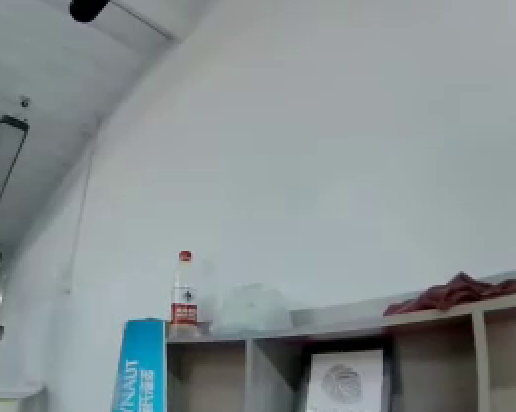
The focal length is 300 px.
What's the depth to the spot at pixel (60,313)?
1.377 m
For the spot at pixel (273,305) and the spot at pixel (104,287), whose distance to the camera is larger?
the spot at pixel (104,287)
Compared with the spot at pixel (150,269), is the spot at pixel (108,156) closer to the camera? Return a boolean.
false
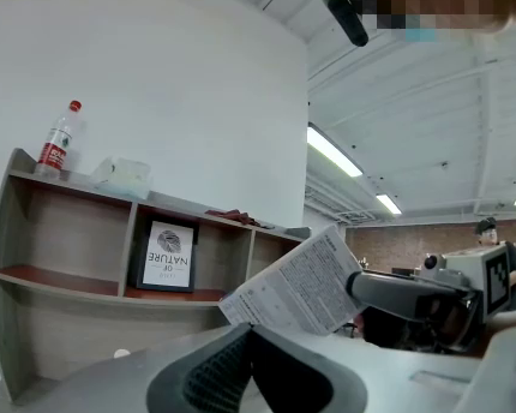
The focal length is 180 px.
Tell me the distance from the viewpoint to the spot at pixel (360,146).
2.619 m
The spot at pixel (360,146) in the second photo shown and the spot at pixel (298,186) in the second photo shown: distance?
2.381 m
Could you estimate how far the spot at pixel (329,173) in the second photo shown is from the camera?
3.432 m
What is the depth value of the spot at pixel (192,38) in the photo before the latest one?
1.548 m
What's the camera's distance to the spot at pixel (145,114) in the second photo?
0.522 m
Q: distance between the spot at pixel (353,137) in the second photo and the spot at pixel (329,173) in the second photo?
1.032 m
